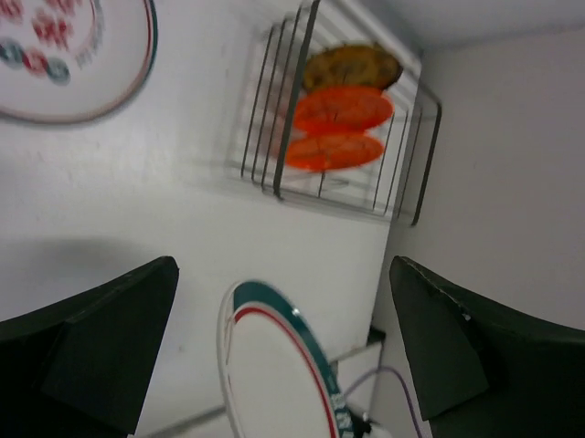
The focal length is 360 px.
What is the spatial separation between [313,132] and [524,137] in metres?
0.507

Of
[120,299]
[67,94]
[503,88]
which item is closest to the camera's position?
[120,299]

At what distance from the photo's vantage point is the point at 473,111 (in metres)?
0.810

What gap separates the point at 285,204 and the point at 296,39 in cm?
24.9

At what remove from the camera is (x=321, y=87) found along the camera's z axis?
522mm

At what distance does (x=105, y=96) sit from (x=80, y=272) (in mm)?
182

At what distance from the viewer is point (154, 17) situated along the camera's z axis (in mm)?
364

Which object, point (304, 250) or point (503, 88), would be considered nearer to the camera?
point (304, 250)

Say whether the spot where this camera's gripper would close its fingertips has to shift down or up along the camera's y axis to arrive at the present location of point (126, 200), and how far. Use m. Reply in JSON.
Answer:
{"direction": "up", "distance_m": 0.042}

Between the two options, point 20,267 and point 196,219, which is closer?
point 20,267

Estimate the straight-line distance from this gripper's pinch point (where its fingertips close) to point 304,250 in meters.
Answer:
0.490

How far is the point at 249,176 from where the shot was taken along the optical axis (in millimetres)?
511

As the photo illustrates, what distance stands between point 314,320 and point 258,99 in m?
0.429

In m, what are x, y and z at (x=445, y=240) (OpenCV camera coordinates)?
(0.361, 0.040, 0.852)

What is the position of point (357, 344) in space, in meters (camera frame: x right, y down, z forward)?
(0.152, 0.291, 0.860)

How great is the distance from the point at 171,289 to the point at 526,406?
0.402ft

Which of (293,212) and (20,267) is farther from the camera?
(293,212)

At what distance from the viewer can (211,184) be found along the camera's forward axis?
18.37 inches

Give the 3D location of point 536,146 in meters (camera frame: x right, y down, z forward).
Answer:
(0.496, -0.160, 0.726)

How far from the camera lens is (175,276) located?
0.494 ft

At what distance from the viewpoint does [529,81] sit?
0.735m

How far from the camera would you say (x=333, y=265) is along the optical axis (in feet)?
2.337

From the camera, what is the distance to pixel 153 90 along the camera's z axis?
388 mm

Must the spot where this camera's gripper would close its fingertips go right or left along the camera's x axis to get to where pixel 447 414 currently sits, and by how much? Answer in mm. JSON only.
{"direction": "right", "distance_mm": 46}

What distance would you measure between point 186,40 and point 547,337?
0.444 metres

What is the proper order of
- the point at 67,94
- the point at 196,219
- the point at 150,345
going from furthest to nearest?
1. the point at 196,219
2. the point at 67,94
3. the point at 150,345

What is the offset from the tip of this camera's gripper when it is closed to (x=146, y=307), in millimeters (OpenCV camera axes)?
(-44, 12, -29)
